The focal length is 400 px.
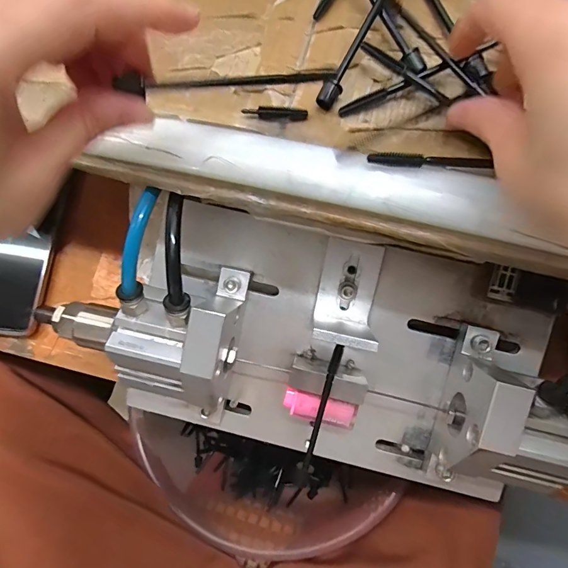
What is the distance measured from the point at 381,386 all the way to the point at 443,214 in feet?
0.47

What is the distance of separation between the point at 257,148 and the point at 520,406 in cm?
18.7

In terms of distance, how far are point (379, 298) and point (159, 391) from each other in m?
0.16

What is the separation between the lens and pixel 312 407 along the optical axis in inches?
10.43

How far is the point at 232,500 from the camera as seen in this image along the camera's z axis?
0.52m

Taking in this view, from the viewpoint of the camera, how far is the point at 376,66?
21.5cm

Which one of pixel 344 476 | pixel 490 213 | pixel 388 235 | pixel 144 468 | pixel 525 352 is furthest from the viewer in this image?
pixel 344 476

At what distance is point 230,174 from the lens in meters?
0.20

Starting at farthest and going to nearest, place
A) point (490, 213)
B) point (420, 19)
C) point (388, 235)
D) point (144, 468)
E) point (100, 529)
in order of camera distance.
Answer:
point (144, 468) > point (100, 529) > point (420, 19) > point (388, 235) > point (490, 213)

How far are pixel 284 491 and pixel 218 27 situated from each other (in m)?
0.51

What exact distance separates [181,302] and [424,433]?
0.629 ft

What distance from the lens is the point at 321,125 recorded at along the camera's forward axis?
0.21 m

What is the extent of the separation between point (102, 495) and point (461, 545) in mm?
365

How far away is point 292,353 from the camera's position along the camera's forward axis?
0.29 m

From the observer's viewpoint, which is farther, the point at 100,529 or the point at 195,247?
the point at 100,529

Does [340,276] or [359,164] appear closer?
[359,164]

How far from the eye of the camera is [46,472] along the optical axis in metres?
0.39

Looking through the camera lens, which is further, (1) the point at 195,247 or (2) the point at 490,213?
(1) the point at 195,247

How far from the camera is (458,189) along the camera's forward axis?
0.600 feet

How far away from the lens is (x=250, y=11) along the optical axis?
225mm

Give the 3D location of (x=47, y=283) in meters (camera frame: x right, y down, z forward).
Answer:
(-0.202, 0.000, 0.344)

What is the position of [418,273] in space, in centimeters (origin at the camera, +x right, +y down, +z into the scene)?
(9.2, -0.7, 27.5)

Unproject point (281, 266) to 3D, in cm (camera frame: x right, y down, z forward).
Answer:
(-0.2, -1.3, 29.0)
